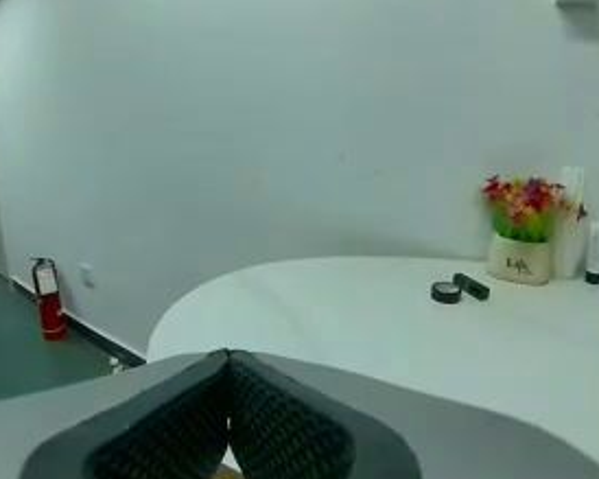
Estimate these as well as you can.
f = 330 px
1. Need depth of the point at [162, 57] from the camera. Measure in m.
0.911 m
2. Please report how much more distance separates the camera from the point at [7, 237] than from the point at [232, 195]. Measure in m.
0.967 m
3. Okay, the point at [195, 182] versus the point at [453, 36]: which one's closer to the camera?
the point at [453, 36]
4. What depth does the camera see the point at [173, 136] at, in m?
0.970 m
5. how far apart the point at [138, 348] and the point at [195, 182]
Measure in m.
0.871 m
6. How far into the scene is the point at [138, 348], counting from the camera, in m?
1.354 m
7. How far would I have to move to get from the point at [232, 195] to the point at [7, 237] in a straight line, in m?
2.206 m
